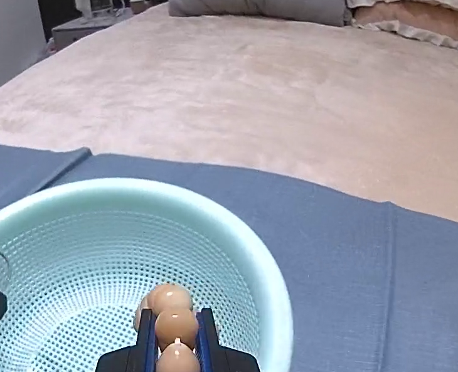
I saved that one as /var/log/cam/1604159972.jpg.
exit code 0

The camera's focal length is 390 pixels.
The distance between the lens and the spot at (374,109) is 21.7in.
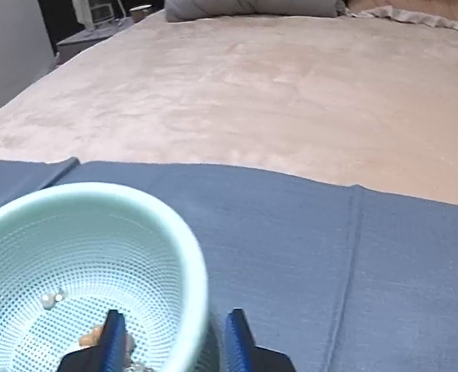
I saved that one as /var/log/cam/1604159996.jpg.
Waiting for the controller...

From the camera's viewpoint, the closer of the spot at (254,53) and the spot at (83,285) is the spot at (83,285).
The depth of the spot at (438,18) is 38.8in.
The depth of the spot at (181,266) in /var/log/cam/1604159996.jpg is 8.3in.
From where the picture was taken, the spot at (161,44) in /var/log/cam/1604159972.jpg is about 34.6in away.
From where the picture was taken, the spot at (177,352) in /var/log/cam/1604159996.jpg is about 6.5in away.
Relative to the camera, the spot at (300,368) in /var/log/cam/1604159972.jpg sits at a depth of 8.8in.
